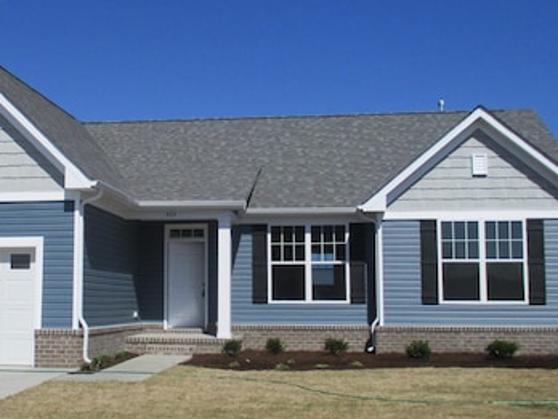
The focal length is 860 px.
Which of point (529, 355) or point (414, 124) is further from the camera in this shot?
point (414, 124)

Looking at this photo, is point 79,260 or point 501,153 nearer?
point 79,260

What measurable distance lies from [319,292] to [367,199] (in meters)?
2.46

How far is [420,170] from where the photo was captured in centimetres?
1966

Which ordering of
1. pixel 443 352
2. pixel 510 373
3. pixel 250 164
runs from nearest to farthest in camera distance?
pixel 510 373
pixel 443 352
pixel 250 164

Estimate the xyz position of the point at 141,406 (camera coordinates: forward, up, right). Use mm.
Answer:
(11991, -2793, -1936)

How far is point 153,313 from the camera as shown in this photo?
21.1 meters

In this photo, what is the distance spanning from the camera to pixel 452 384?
14678 millimetres

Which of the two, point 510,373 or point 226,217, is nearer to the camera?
point 510,373

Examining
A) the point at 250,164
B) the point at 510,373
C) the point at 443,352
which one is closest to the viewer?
the point at 510,373

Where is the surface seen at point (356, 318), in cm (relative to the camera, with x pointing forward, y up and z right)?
(2017, -253, 179)

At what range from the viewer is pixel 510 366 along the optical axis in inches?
675

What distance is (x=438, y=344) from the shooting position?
63.1ft

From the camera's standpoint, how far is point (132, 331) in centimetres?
2006

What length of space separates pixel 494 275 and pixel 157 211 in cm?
780

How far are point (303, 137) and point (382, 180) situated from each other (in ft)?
11.8

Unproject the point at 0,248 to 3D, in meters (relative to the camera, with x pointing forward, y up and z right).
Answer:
(16.80, -0.77, -5.58)

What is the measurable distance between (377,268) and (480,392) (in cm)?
623

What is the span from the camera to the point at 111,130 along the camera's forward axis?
2476 cm

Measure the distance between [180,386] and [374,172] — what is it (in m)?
9.72

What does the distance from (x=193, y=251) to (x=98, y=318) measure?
4135mm

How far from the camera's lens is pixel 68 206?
16666 mm

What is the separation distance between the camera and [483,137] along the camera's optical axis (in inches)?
774
